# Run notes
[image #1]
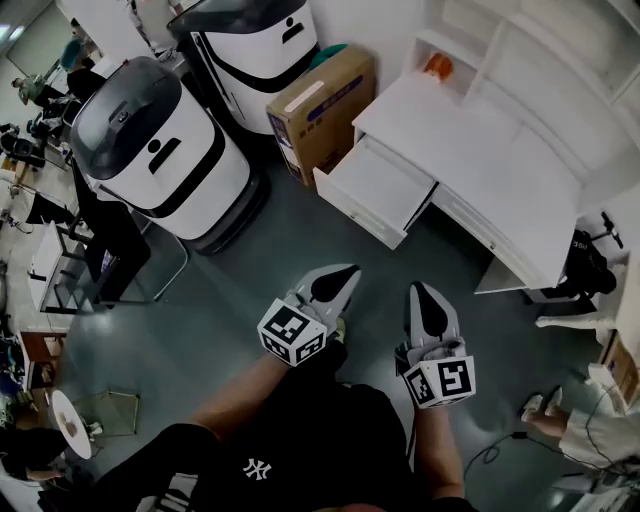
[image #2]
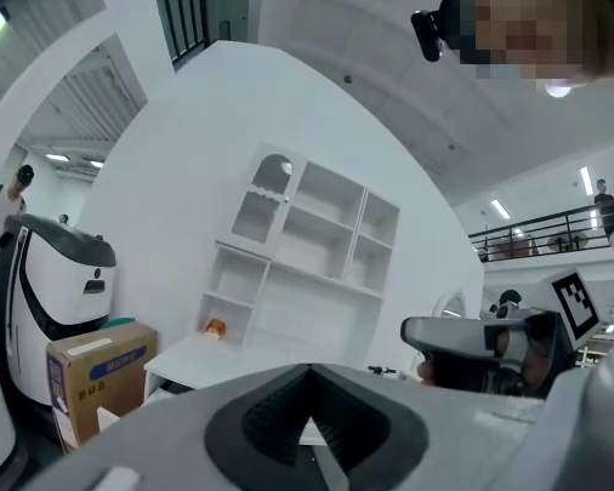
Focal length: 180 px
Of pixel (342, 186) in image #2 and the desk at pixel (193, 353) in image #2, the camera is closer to the desk at pixel (193, 353) in image #2.
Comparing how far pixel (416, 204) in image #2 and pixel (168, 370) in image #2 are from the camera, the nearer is pixel (168, 370) in image #2.
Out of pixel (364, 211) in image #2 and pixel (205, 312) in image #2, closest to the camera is pixel (205, 312) in image #2.
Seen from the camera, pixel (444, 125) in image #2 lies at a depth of 340.0 cm.
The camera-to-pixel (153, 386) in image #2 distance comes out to 39.7 cm.
